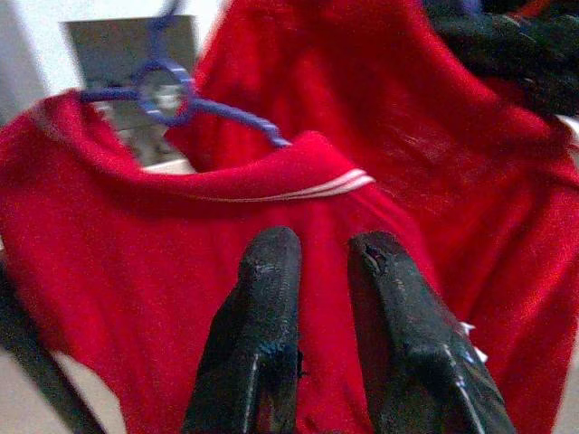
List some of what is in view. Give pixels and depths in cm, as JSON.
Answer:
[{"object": "white-striped collar", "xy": [317, 184], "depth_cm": 20.5}]

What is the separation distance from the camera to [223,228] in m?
0.243

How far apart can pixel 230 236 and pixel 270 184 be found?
0.187 ft

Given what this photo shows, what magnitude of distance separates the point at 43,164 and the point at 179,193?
0.117m

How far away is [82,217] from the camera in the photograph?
0.909 feet

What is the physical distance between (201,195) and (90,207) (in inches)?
4.12

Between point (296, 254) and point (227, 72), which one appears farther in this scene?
point (227, 72)

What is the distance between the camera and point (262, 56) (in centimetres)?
25.7

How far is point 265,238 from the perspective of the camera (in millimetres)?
86

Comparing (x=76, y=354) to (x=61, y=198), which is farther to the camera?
(x=76, y=354)

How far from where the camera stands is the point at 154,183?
0.696 feet

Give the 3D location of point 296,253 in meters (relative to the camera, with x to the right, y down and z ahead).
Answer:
(0.001, 0.007, 0.081)

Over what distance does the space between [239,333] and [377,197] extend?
0.520 feet

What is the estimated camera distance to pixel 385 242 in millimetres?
80

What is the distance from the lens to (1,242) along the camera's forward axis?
11.25 inches

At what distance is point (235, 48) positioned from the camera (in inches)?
10.03

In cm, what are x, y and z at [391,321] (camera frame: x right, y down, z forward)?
(1.7, 1.7, 6.3)

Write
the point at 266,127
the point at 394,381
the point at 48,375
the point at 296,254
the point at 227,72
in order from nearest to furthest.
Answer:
1. the point at 394,381
2. the point at 296,254
3. the point at 266,127
4. the point at 227,72
5. the point at 48,375
